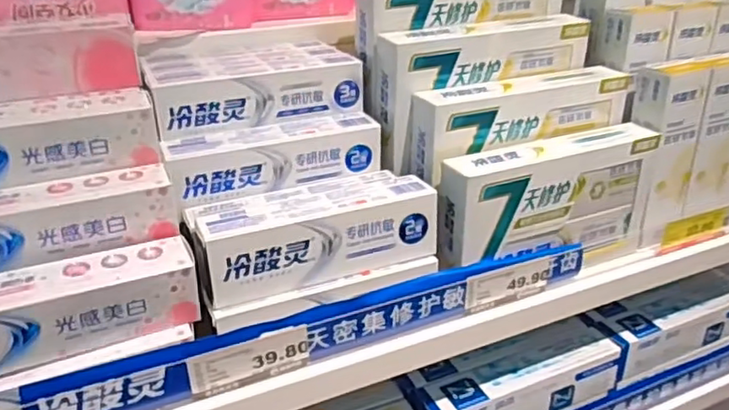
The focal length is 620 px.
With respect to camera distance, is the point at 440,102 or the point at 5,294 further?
the point at 440,102

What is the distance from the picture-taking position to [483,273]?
1.782ft

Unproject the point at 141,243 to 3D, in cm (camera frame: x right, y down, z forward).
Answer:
(-16.6, 2.9, 45.7)

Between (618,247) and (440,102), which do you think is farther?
(618,247)

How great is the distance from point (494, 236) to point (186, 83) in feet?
0.97

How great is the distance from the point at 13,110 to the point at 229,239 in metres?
0.19

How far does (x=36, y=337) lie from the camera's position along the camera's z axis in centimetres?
40.7

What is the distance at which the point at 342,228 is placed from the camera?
48.3 centimetres

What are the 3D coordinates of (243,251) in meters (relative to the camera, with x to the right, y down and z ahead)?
(-0.090, 0.035, 0.455)

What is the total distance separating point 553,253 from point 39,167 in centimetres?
43.6

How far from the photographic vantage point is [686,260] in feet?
2.20

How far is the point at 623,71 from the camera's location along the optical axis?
2.005 ft

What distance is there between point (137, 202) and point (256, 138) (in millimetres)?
124

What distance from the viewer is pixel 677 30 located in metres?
0.61

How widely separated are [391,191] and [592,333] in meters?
0.34

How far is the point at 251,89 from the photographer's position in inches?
21.25

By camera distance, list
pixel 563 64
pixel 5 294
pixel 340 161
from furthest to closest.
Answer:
pixel 563 64
pixel 340 161
pixel 5 294

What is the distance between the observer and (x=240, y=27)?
657 millimetres

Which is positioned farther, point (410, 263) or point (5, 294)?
point (410, 263)

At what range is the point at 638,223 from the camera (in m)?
0.62

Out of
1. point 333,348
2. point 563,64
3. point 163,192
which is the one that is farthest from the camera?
point 563,64

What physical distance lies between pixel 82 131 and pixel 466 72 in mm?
331

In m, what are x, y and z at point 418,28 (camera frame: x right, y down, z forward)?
(0.051, -0.167, 0.581)
